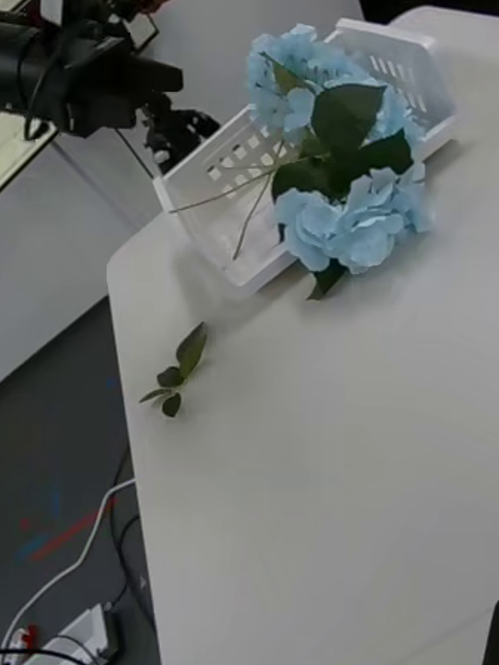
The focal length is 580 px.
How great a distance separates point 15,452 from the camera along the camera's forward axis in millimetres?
2459

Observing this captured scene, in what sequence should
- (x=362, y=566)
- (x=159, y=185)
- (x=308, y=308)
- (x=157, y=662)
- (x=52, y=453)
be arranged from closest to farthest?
(x=362, y=566) < (x=308, y=308) < (x=159, y=185) < (x=157, y=662) < (x=52, y=453)

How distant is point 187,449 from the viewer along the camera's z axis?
2.141ft

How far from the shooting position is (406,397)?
52.9cm

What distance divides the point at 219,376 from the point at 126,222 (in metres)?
2.115

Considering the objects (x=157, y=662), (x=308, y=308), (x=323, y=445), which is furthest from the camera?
(x=157, y=662)

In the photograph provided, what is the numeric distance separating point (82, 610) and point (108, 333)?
4.238 feet

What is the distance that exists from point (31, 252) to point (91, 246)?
26.7 cm

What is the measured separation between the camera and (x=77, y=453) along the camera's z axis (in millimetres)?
2196

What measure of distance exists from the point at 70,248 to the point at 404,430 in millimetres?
2392

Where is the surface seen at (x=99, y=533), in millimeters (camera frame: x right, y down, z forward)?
(-477, 644, 1833)

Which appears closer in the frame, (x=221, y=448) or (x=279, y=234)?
(x=221, y=448)

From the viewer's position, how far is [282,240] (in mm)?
768

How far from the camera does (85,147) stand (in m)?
2.383

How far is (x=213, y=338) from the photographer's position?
2.481ft

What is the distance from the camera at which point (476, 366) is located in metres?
0.507

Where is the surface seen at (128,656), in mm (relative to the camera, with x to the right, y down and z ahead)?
(-311, 832, 1467)

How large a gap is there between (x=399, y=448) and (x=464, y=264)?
20.6 centimetres

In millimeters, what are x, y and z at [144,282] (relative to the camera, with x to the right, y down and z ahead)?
(-177, -85, 973)

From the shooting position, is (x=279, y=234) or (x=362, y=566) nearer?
(x=362, y=566)

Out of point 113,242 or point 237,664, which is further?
point 113,242

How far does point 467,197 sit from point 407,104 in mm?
208

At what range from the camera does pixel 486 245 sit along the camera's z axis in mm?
586
